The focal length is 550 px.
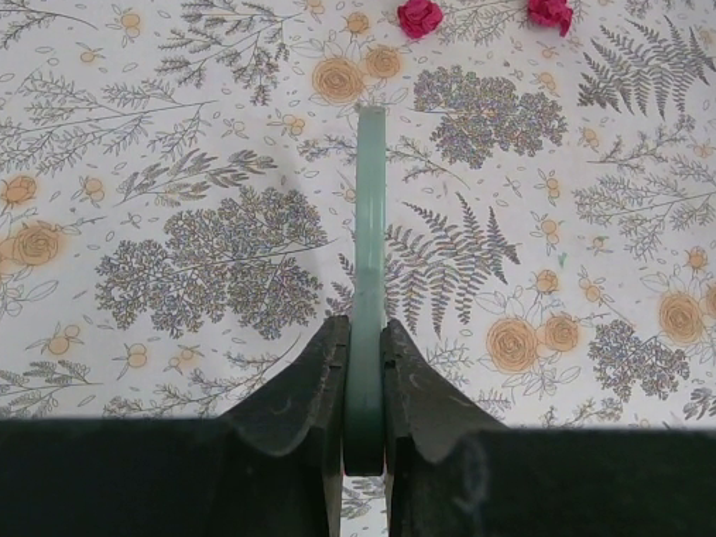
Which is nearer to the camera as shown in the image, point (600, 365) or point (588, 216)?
point (600, 365)

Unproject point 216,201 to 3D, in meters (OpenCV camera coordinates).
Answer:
(-0.097, -0.047, 0.382)

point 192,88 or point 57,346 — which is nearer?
point 57,346

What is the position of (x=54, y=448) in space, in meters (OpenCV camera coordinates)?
(-0.019, 0.011, 0.034)

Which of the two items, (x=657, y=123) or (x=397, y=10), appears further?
(x=657, y=123)

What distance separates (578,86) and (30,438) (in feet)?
1.644

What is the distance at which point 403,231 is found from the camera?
1.314 feet

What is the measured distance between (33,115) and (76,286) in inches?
4.88

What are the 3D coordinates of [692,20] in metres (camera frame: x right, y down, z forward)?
(0.315, -0.233, 0.501)

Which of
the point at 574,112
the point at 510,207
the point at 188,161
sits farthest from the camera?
the point at 574,112

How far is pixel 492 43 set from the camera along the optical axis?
0.454 m

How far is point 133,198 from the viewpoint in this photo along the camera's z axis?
1.221ft

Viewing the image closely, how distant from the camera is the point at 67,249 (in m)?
0.357

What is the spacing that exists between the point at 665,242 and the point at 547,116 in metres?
0.141

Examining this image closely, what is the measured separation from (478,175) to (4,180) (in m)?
0.329

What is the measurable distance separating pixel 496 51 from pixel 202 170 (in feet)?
0.852

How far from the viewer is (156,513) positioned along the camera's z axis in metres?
0.032

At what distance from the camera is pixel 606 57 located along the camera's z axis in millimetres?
473

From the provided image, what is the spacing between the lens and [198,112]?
1.293ft

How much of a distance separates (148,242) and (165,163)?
0.058 m

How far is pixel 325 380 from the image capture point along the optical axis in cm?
10.0

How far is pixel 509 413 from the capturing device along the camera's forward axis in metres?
0.384

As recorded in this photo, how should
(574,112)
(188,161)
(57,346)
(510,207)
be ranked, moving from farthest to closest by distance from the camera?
(574,112), (510,207), (188,161), (57,346)
